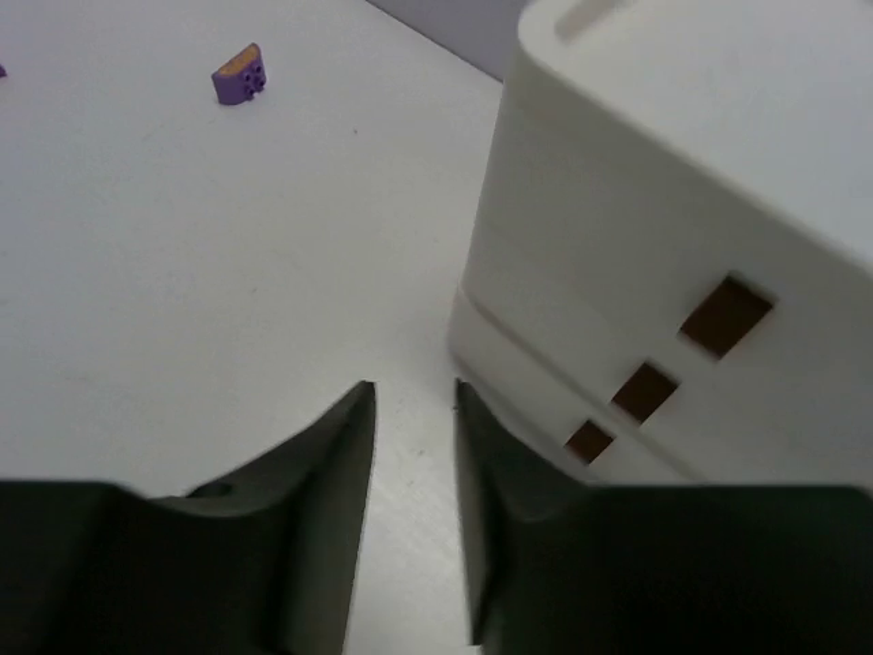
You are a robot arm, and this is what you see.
The z-distance from the camera to the purple lego @ 240,78 is 51.6 cm.
At full length, the purple lego @ 240,78 measures close to 5.5 cm.
